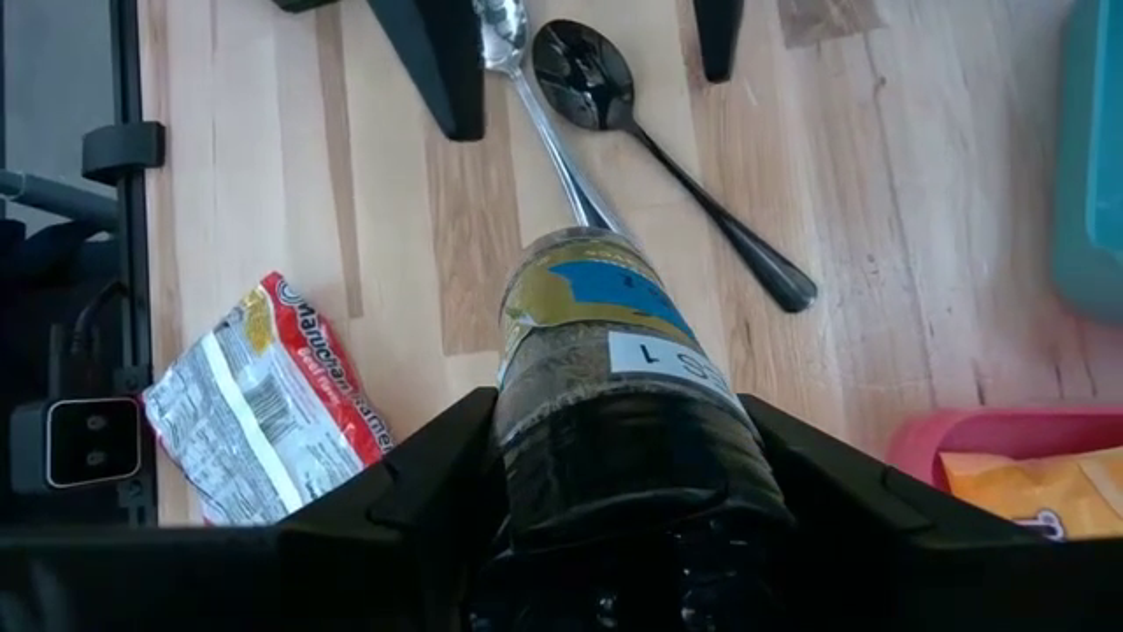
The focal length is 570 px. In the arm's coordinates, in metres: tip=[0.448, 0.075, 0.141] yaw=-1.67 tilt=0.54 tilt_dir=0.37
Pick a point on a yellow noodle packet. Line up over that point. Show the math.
Yellow noodle packet: pixel (1058, 492)
Spot straight below the gripper: (617, 416)
Offset right in the image ≈ 0.130 m
Offset up in the image ≈ -0.029 m
Image right, in the arm's axes = (cos(yaw), sin(yaw)) = (cos(-1.67), sin(-1.67)) = (-0.099, -0.995)
Image up, in the arm's axes = (-sin(yaw), cos(yaw)) = (0.995, -0.099)
Move = offset right * image right + offset up * image up = 0.130 * (-0.099, -0.995) + (-0.029) * (0.995, -0.099) = (-0.042, -0.126) m
Goal = tip + move = (0.448, 0.075) + (-0.042, -0.126) = (0.406, -0.051) m
Length of the move = sqrt((-0.042)^2 + (-0.126)^2) = 0.133 m
Already lined up (within 0.02 m)? 0.133 >= 0.02, so no
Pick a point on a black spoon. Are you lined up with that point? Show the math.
Black spoon: pixel (583, 72)
Spot straight below the gripper: (617, 416)
Offset right in the image ≈ -0.035 m
Offset up in the image ≈ 0.145 m
Image right, in the arm's axes = (cos(yaw), sin(yaw)) = (cos(-1.67), sin(-1.67)) = (-0.099, -0.995)
Image up, in the arm's axes = (-sin(yaw), cos(yaw)) = (0.995, -0.099)
Move = offset right * image right + offset up * image up = -0.035 * (-0.099, -0.995) + 0.145 * (0.995, -0.099) = (0.148, 0.020) m
Goal = tip + move = (0.448, 0.075) + (0.148, 0.020) = (0.596, 0.095) m
Length of the move = sqrt(0.148^2 + 0.020^2) = 0.149 m
Lined up (within 0.02 m)? 0.149 >= 0.02, so no
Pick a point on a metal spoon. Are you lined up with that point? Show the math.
Metal spoon: pixel (583, 195)
Spot straight below the gripper: (617, 416)
Offset right in the image ≈ -0.040 m
Offset up in the image ≈ 0.095 m
Image right, in the arm's axes = (cos(yaw), sin(yaw)) = (cos(-1.67), sin(-1.67)) = (-0.099, -0.995)
Image up, in the arm's axes = (-sin(yaw), cos(yaw)) = (0.995, -0.099)
Move = offset right * image right + offset up * image up = -0.040 * (-0.099, -0.995) + 0.095 * (0.995, -0.099) = (0.098, 0.030) m
Goal = tip + move = (0.448, 0.075) + (0.098, 0.030) = (0.546, 0.105) m
Length of the move = sqrt(0.098^2 + 0.030^2) = 0.102 m
Lined up (within 0.02 m)? 0.102 >= 0.02, so no
